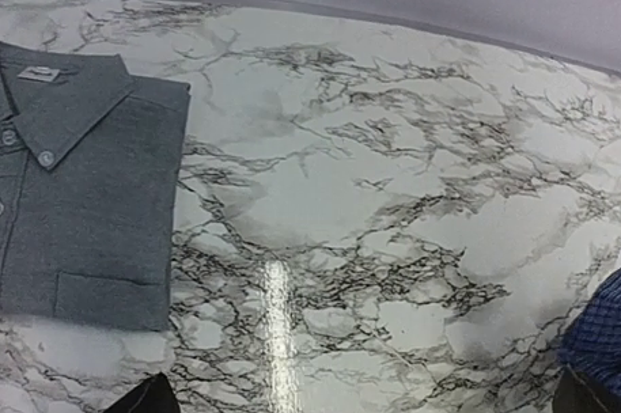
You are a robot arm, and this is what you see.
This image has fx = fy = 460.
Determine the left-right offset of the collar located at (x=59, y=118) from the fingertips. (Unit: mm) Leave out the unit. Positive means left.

233

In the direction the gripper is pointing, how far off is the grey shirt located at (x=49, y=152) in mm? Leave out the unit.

199

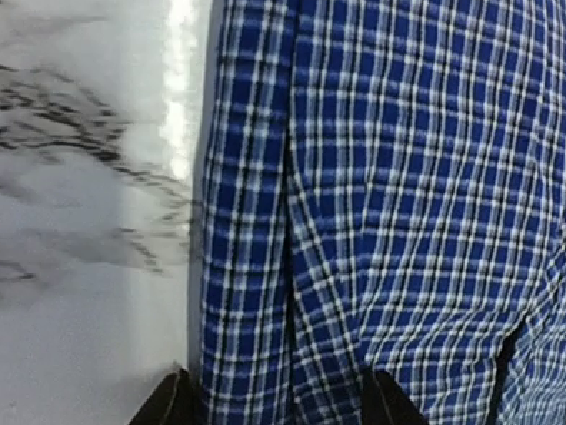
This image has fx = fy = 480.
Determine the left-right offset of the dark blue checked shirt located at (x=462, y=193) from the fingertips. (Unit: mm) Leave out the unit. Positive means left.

-43

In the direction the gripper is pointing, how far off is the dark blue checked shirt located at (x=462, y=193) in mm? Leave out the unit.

29

